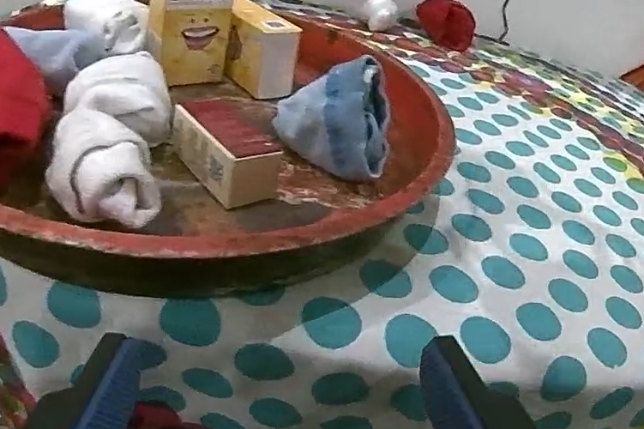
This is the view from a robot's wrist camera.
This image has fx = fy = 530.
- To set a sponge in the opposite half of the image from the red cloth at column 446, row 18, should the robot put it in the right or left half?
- left
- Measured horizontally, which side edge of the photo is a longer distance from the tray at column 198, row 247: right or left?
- right
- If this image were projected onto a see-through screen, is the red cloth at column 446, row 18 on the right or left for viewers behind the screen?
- left
